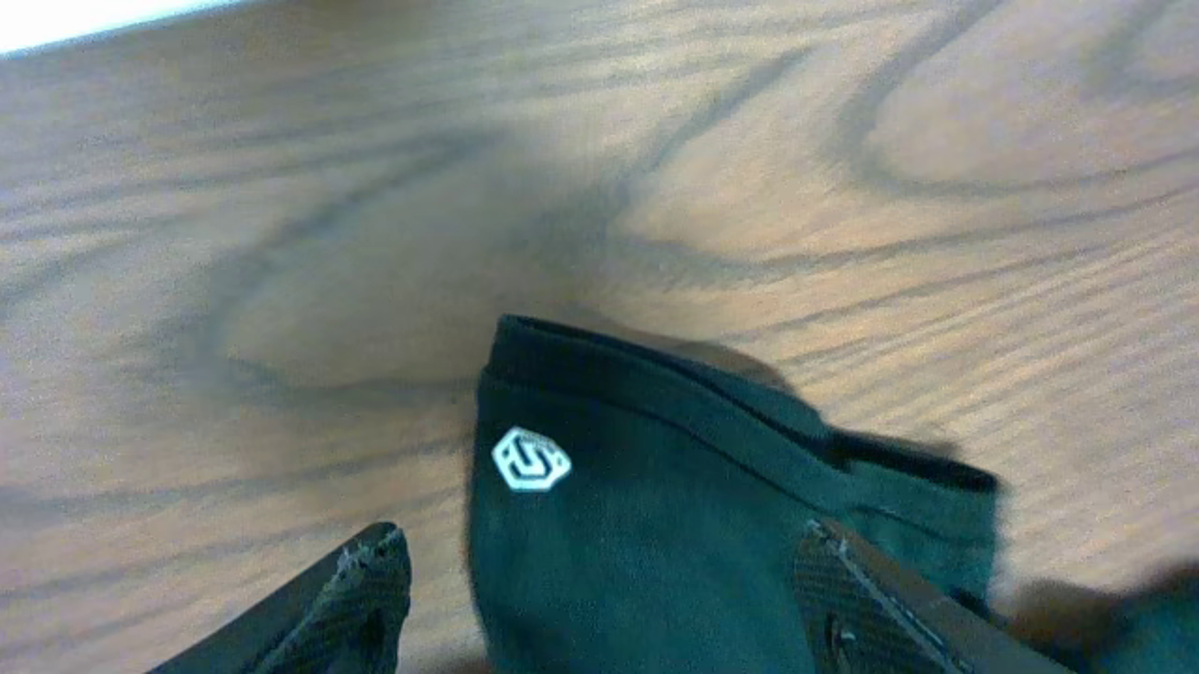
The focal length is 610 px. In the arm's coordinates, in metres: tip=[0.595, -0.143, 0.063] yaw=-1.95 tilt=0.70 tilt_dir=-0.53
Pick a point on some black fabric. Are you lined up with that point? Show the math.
Black fabric: pixel (630, 562)
Going straight down, the gripper lands at: (567, 523)
Error right in the picture ≈ 0.017 m
Error up in the picture ≈ -0.010 m
Picture right, in the arm's axes = (cos(yaw), sin(yaw)) = (cos(-1.95), sin(-1.95)) = (-0.370, -0.929)
Picture up, in the arm's axes = (-sin(yaw), cos(yaw)) = (0.929, -0.370)
Move = error right · picture right + error up · picture up = 0.017 · (-0.370, -0.929) + (-0.010) · (0.929, -0.370) = (-0.016, -0.012) m
Target = tip + move = (0.595, -0.143) + (-0.016, -0.012) = (0.579, -0.155) m
Length of the move = √((-0.016)² + (-0.012)²) = 0.02000 m
Lined up (within 0.02 m)? 0.02000 ≥ 0.02, so no
